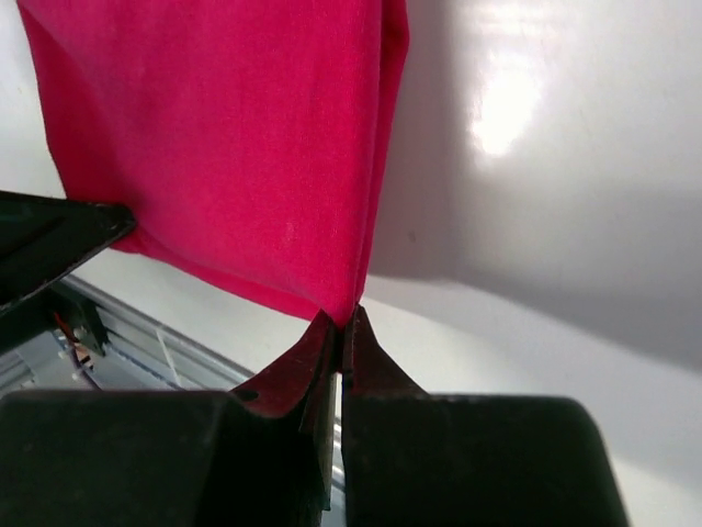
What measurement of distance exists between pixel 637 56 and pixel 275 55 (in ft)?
0.35

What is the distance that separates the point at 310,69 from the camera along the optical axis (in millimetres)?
141

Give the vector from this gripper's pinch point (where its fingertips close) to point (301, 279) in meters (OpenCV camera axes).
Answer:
(-0.019, -0.011, 0.027)

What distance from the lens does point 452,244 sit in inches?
6.16

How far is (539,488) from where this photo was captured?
0.097 ft

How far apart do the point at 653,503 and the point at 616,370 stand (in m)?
0.06

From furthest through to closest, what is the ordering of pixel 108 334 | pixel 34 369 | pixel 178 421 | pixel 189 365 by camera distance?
1. pixel 34 369
2. pixel 108 334
3. pixel 189 365
4. pixel 178 421

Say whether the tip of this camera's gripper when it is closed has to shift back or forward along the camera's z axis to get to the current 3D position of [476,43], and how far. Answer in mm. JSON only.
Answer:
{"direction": "back", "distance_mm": 29}

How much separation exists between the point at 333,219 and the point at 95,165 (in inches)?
6.50

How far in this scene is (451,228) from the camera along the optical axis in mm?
154

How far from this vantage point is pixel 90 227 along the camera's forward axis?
0.772 feet

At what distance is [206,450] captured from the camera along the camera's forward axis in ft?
0.10

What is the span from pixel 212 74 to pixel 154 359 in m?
0.29

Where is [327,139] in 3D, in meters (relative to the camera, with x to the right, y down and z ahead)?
(-0.011, -0.042, 0.148)

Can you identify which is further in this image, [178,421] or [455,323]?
[455,323]

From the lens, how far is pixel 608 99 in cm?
11.0

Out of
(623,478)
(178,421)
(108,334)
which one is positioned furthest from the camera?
(108,334)

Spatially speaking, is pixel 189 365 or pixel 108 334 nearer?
pixel 189 365

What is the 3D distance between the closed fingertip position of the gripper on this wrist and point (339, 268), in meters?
0.02

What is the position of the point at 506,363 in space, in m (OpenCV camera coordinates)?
(0.058, 0.041, 0.170)

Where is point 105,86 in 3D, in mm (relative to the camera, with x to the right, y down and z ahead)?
(-123, -84, 206)

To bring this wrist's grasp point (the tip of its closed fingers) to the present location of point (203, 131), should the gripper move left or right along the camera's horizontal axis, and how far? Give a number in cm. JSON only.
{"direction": "left", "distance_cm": 6.2}

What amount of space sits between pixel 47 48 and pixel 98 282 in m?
0.20

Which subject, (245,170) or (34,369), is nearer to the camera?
(245,170)

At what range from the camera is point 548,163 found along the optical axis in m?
0.13

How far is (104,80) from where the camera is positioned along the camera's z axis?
0.20m

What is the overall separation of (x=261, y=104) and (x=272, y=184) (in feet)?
0.10
